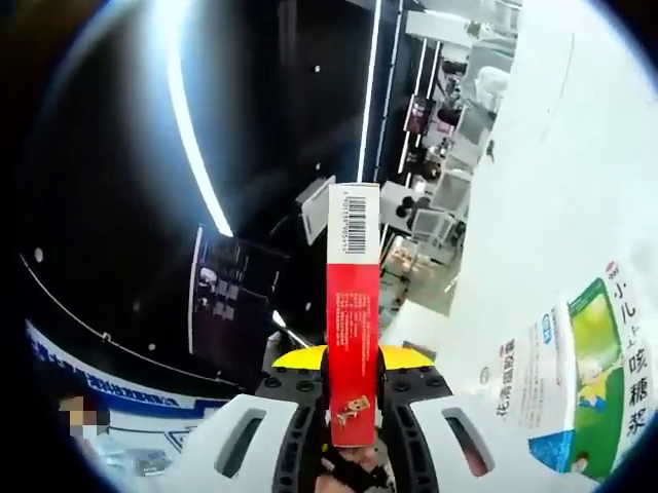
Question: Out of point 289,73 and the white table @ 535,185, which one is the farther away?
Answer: point 289,73

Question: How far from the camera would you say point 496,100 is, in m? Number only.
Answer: 0.77

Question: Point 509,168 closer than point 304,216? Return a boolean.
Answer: True

